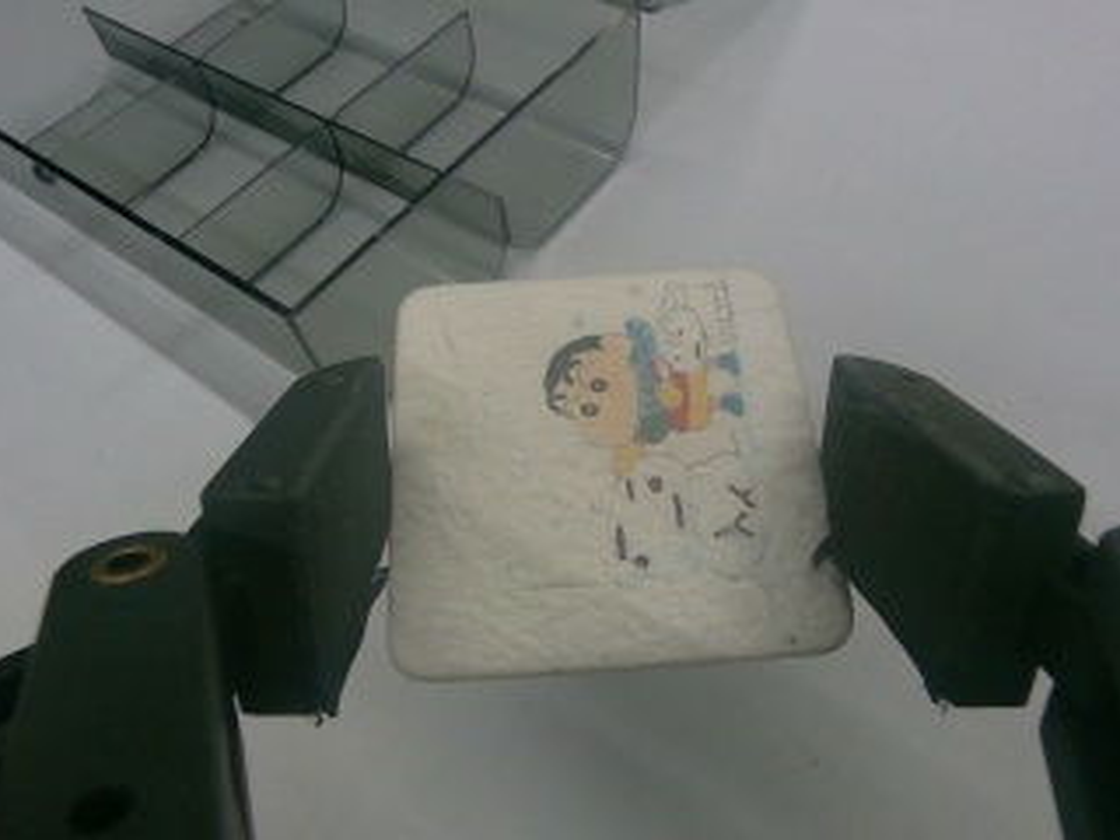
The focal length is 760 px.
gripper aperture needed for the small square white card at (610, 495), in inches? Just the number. 2.1
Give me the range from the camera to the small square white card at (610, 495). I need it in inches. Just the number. 3.6
